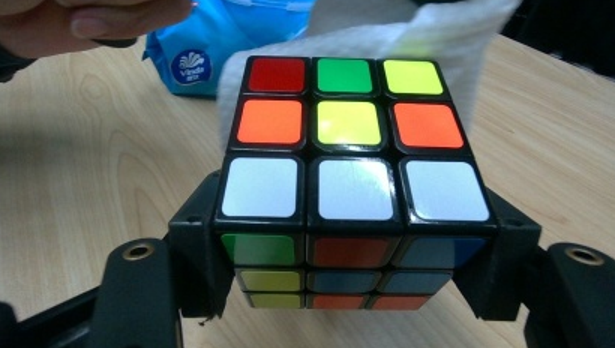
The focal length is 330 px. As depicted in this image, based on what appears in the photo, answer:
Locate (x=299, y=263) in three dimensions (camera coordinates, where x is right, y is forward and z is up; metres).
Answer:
(-0.002, 0.076, -0.021)

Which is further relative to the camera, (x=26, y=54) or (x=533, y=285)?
(x=26, y=54)

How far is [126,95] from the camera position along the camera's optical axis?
0.909 feet

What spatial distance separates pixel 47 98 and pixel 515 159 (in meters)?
0.380

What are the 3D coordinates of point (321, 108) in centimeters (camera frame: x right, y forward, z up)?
(0.4, 8.3, 1.7)

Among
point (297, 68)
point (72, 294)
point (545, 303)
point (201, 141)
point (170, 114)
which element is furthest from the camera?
point (170, 114)

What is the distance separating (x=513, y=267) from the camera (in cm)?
7.0

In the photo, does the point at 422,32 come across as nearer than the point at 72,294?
Yes

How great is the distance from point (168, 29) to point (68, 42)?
126 millimetres

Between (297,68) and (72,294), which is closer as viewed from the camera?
(297,68)

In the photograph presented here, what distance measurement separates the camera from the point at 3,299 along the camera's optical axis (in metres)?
0.152

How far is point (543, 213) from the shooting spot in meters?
0.216

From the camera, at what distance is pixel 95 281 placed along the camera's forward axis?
0.531ft

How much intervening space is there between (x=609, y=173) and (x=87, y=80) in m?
0.438

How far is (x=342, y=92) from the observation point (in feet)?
0.282

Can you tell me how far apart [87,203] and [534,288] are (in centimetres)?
22.1

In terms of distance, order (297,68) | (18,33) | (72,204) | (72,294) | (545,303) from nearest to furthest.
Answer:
(545,303) → (297,68) → (18,33) → (72,294) → (72,204)

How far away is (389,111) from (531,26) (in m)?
1.717

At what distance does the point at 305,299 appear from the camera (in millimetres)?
95

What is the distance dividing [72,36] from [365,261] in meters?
0.141

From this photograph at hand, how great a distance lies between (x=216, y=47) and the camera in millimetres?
251

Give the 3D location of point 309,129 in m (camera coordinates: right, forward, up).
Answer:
(0.001, 0.079, 0.011)

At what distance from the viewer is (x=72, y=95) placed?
0.271 metres
